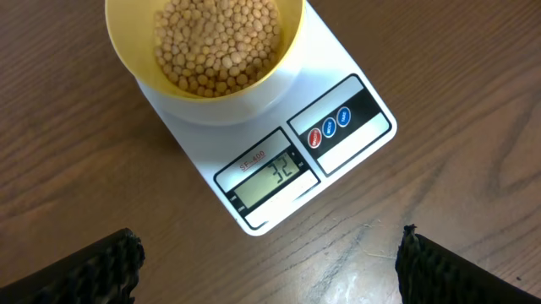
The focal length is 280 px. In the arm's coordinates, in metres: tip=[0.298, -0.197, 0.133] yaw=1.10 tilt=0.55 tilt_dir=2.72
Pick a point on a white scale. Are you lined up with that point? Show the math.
White scale: pixel (269, 160)
Spot straight below the gripper: (275, 209)
Gap right in the image ~ -0.005 m
Gap up in the image ~ 0.039 m
Image right, in the arm's axes = (cos(yaw), sin(yaw)) = (cos(1.10), sin(1.10)) = (0.454, 0.891)
Image up, in the arm's axes = (-sin(yaw), cos(yaw)) = (-0.891, 0.454)
Move = gap right * image right + gap up * image up = -0.005 * (0.454, 0.891) + 0.039 * (-0.891, 0.454) = (-0.037, 0.013) m
Goal = tip + move = (0.298, -0.197) + (-0.037, 0.013) = (0.261, -0.184) m
Distance to move = sqrt((-0.037)**2 + 0.013**2) = 0.039 m
Lined up (within 0.02 m)? 0.039 >= 0.02, so no
